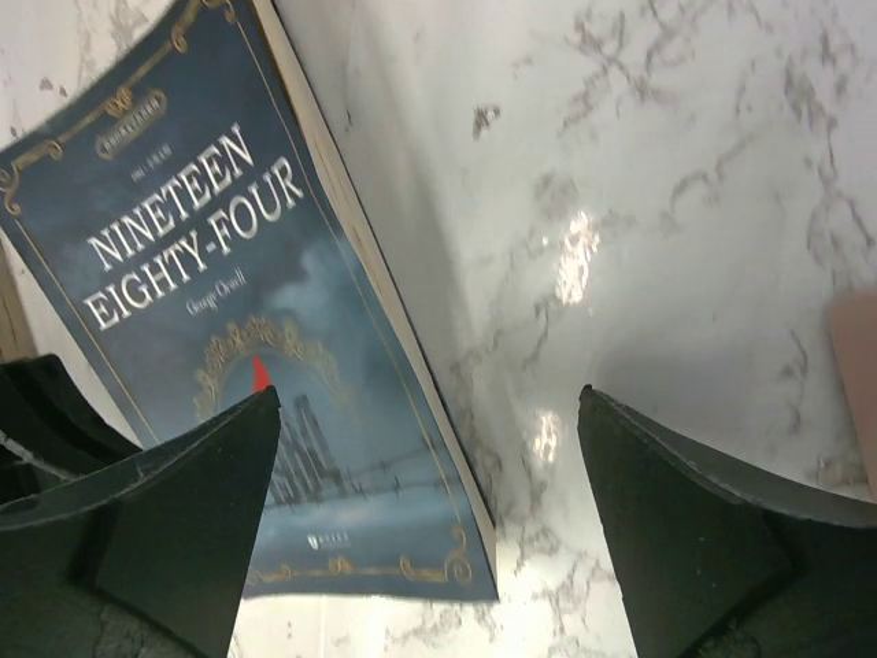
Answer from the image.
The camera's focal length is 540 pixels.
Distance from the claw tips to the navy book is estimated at 0.116 m.
